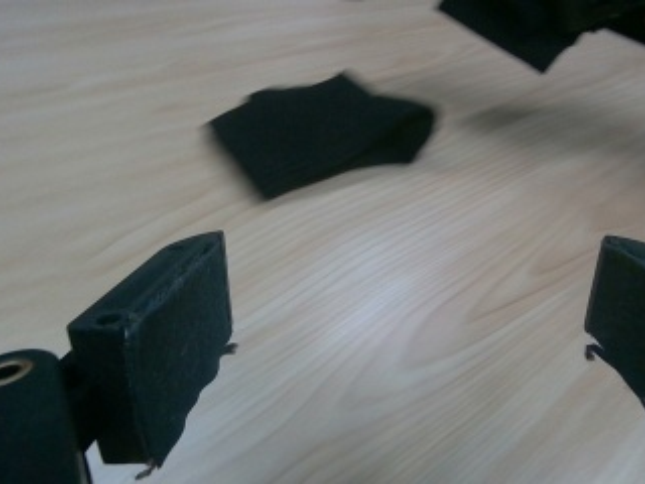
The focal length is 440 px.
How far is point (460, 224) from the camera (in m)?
0.238
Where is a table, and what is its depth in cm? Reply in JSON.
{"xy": [93, 122], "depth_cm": 26.0}
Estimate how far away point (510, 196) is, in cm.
26.2
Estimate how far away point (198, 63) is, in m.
0.332
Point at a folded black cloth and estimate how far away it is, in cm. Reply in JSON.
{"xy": [319, 130], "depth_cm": 25.3}
